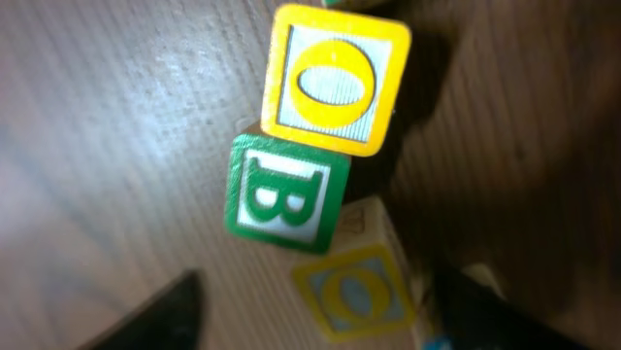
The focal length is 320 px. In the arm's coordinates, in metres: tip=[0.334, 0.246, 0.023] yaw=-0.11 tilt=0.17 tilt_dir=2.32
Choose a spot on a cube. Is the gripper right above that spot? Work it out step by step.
Cube: pixel (340, 50)
Where the gripper would land: (306, 289)
Gap right in the picture ~ 0.008 m
Gap up in the picture ~ 0.066 m
Picture right, in the arm's axes = (cos(yaw), sin(yaw)) = (cos(-0.11), sin(-0.11)) = (0.994, -0.110)
Picture up, in the arm's axes = (-sin(yaw), cos(yaw)) = (0.110, 0.994)
Move = gap right * picture right + gap up * picture up = 0.008 * (0.994, -0.110) + 0.066 * (0.110, 0.994) = (0.015, 0.065) m
New position = tip + move = (0.334, 0.246) + (0.015, 0.065) = (0.349, 0.311) m
Distance to move = sqrt(0.015**2 + 0.065**2) = 0.067 m
Lined up (within 0.02 m)? 0.067 >= 0.02, so no
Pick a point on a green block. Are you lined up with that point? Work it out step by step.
Green block: pixel (287, 175)
Where the gripper would land: (306, 289)
Gap right in the picture ~ -0.005 m
Gap up in the picture ~ 0.038 m
Picture right, in the arm's axes = (cos(yaw), sin(yaw)) = (cos(-0.11), sin(-0.11)) = (0.994, -0.110)
Picture up, in the arm's axes = (-sin(yaw), cos(yaw)) = (0.110, 0.994)
Move = gap right * picture right + gap up * picture up = -0.005 * (0.994, -0.110) + 0.038 * (0.110, 0.994) = (-0.001, 0.038) m
New position = tip + move = (0.334, 0.246) + (-0.001, 0.038) = (0.333, 0.284) m
Distance to move = sqrt((-0.001)**2 + 0.038**2) = 0.038 m
Lined up (within 0.02 m)? 0.038 >= 0.02, so no
